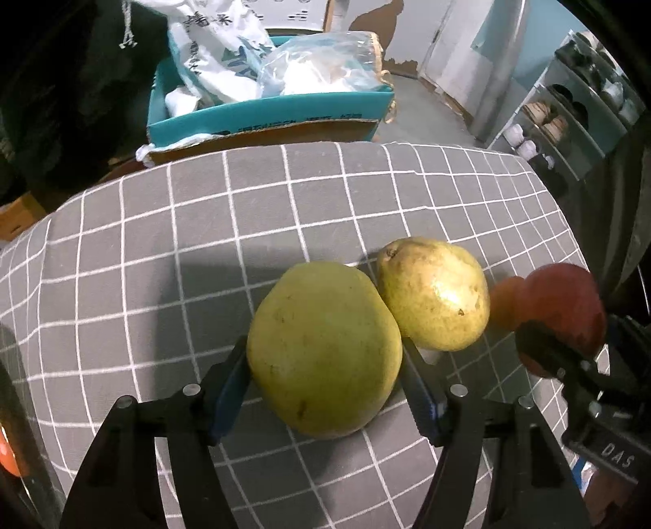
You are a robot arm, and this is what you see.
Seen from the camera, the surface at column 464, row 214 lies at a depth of 20 cm.
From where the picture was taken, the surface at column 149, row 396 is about 10 cm away.
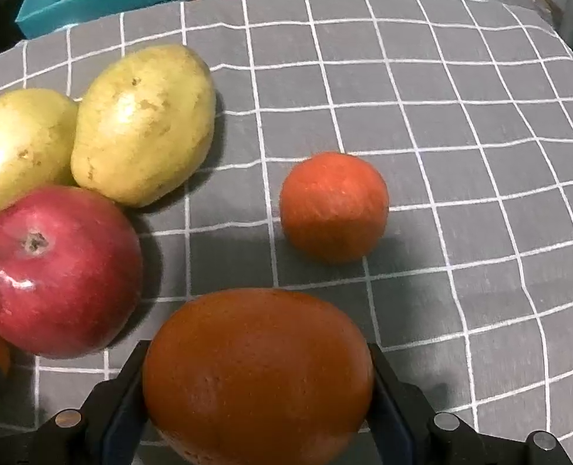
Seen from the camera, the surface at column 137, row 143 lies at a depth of 13 cm.
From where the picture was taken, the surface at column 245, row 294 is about 9 cm away.
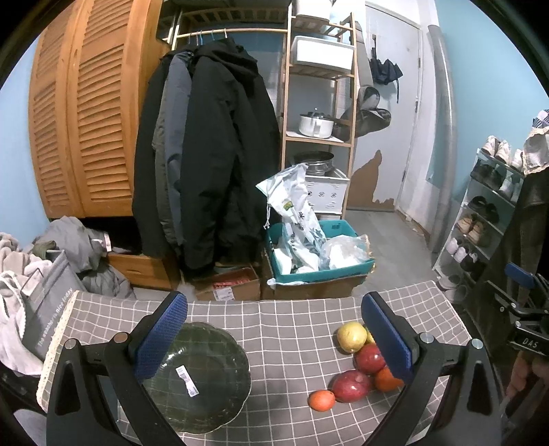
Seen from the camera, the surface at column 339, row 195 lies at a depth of 86 cm.
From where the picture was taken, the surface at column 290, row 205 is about 62 cm away.
